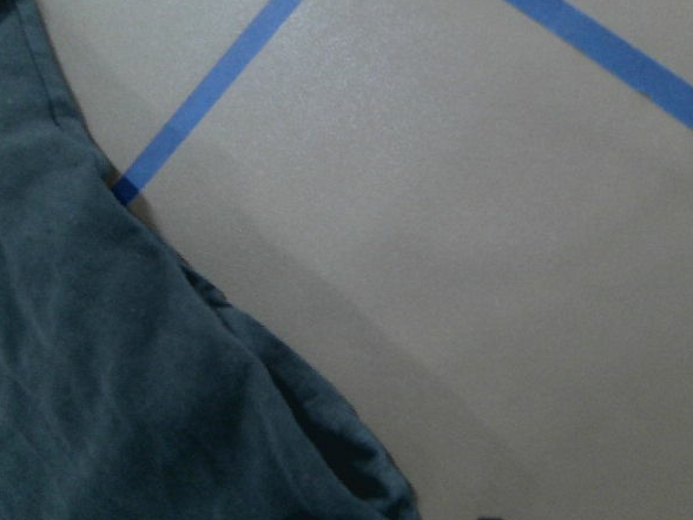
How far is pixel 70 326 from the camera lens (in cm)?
17.4

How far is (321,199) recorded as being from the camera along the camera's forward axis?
0.176 metres

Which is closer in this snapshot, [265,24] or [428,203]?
[428,203]

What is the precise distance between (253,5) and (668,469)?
193 mm

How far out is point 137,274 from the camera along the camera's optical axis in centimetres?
17.3

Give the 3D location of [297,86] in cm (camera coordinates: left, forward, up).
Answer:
(1.7, 18.4, 5.9)

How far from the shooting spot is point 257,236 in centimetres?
18.0

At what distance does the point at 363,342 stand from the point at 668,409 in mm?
85

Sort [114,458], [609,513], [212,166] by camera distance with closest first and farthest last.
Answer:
[609,513]
[114,458]
[212,166]

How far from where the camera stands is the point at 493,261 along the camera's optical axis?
0.526ft

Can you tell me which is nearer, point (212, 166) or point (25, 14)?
point (212, 166)

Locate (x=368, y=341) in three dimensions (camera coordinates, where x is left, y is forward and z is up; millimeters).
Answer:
(-7, 167, -25)

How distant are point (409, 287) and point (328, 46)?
8.6 cm

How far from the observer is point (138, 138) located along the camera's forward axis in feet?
0.647

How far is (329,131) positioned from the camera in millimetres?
179

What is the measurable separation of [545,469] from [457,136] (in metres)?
0.099

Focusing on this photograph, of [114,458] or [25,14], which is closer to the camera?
[114,458]

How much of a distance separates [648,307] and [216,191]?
0.137 meters

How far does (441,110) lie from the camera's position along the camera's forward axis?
170 millimetres

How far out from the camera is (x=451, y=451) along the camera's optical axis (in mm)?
157

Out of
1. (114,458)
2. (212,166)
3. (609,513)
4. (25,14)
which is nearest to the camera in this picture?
(609,513)

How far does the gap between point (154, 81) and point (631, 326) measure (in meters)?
0.177

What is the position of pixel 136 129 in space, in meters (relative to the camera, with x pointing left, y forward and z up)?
(0.077, 0.198, 0.048)
